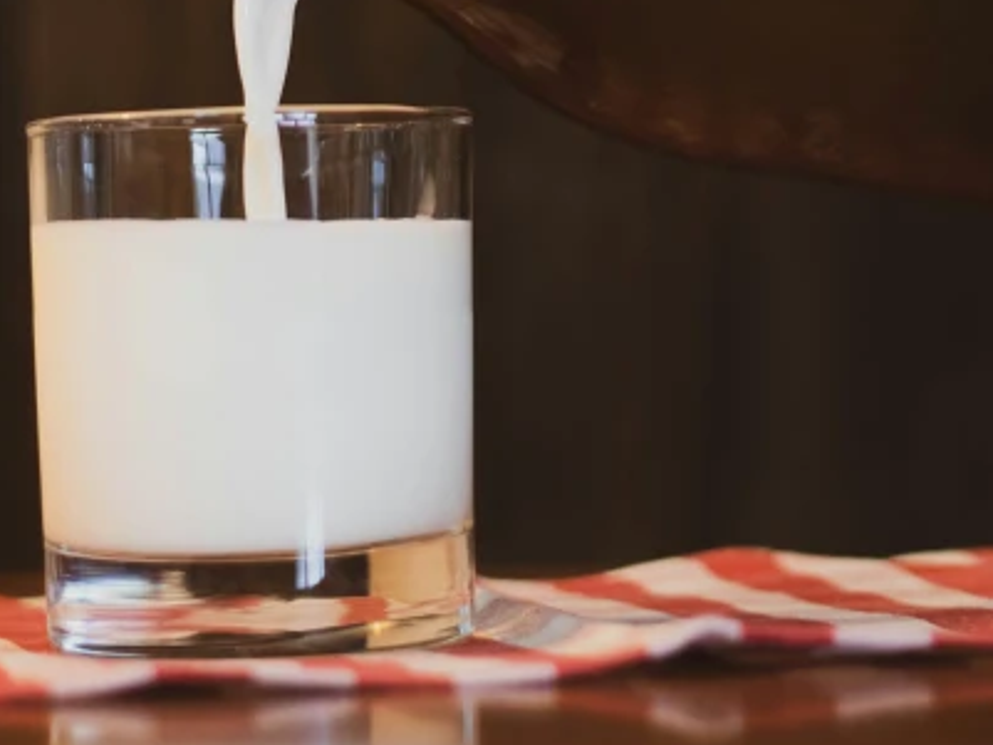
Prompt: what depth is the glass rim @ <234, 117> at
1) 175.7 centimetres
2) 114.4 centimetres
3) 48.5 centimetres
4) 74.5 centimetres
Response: 4

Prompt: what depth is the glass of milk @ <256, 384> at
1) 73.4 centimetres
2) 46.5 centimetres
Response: 1

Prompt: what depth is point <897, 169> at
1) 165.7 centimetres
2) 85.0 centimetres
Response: 2

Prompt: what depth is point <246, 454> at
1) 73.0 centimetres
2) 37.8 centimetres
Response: 1

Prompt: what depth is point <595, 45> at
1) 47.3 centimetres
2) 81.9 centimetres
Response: 2

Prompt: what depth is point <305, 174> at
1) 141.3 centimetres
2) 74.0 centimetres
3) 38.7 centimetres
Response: 2

